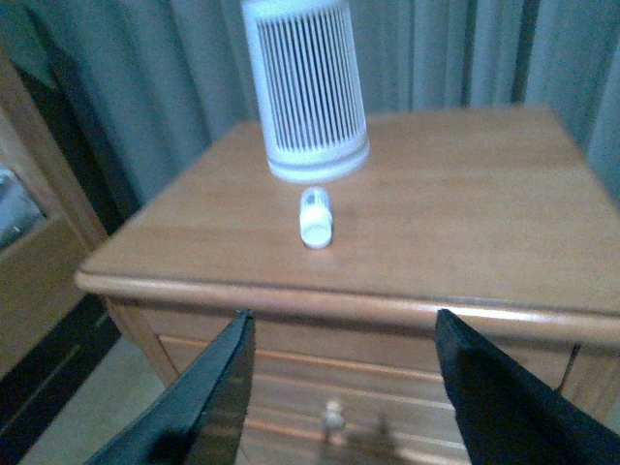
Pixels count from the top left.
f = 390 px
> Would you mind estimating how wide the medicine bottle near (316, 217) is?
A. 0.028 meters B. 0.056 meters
A
